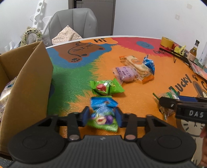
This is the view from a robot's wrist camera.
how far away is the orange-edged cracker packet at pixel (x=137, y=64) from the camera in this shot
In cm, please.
23.5 centimetres
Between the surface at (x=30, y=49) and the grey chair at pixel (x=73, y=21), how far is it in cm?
85.7 centimetres
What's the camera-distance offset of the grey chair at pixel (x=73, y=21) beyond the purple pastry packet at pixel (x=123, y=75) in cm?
57.2 centimetres
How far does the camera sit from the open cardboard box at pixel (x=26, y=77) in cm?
9.5 centimetres
